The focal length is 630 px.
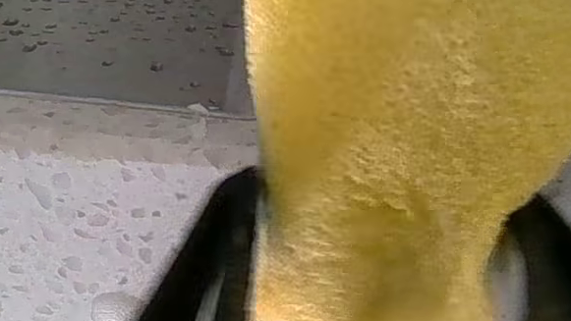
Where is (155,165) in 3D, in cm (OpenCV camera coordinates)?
(-2.6, 0.1, 12.9)

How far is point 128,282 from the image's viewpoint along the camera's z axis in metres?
0.143

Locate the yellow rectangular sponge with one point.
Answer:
(438, 81)

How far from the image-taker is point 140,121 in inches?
5.28

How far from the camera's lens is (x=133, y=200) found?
0.437 ft

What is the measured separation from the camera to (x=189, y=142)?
131 mm

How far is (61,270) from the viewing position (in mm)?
142

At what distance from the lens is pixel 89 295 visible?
0.145 metres

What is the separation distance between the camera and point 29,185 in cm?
13.3

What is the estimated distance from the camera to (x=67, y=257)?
5.54 inches
